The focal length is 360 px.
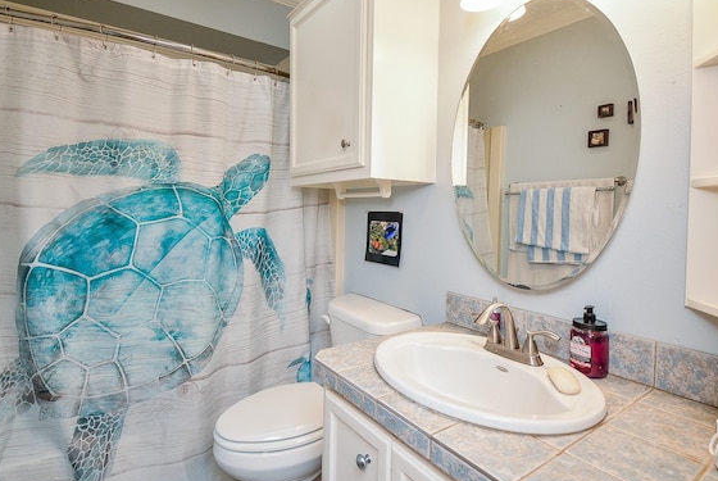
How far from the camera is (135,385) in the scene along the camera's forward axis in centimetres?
148

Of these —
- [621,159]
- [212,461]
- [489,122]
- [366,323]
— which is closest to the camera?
[621,159]

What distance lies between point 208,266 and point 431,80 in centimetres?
119

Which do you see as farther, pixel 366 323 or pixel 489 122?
pixel 366 323

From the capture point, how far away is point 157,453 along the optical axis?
152cm

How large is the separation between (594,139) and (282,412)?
52.5 inches

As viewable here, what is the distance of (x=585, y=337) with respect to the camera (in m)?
0.83

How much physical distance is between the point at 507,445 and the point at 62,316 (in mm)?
1545

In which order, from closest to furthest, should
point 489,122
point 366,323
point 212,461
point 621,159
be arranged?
point 621,159, point 489,122, point 366,323, point 212,461

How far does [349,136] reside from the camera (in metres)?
1.25

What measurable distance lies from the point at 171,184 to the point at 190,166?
0.11 metres

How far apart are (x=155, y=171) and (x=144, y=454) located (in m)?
1.15

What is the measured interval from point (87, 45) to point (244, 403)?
147 centimetres

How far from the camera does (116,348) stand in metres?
1.45

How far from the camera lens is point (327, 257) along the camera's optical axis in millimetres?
1940

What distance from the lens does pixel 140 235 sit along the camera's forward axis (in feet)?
4.84

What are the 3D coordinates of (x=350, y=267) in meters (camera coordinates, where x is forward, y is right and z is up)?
(1.89, -0.04, -0.14)

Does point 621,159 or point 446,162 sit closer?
point 621,159

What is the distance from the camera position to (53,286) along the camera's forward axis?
1.36m

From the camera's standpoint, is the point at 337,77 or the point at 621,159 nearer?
the point at 621,159

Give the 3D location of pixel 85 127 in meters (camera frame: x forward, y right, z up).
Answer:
(1.40, -1.03, 0.43)

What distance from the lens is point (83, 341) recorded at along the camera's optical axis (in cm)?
140

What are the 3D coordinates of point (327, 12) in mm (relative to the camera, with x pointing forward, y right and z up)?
(1343, -115, 864)
